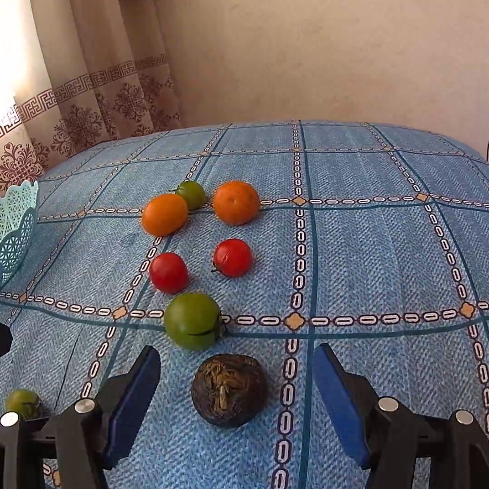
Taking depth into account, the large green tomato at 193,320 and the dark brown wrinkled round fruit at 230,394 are 47mm apart.
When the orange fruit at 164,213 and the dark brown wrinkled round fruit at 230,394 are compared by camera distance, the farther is the orange fruit.
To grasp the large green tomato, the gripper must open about 34mm.
